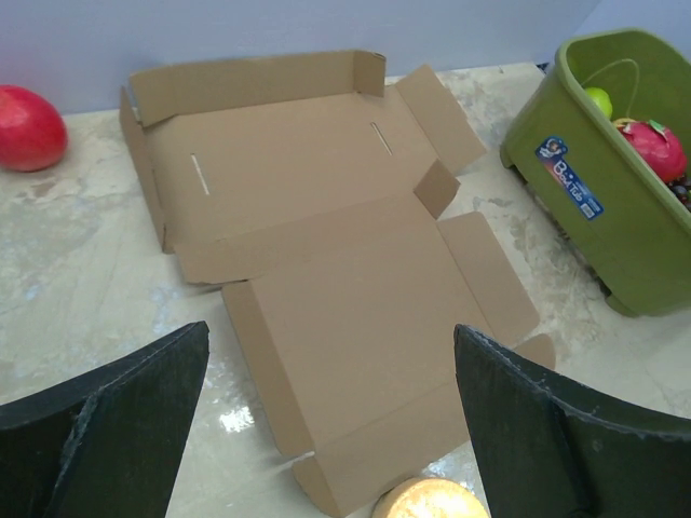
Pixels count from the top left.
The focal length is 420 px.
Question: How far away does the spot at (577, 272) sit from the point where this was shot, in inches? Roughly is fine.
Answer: 23 inches

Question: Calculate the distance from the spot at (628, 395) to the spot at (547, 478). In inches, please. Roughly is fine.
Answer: 22 inches

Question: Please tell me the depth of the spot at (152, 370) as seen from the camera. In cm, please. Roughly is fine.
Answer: 10 centimetres

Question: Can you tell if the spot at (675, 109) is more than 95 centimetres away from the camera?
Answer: No

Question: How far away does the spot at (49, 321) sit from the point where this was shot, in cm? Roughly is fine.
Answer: 38 centimetres

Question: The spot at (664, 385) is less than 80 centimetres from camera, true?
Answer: Yes

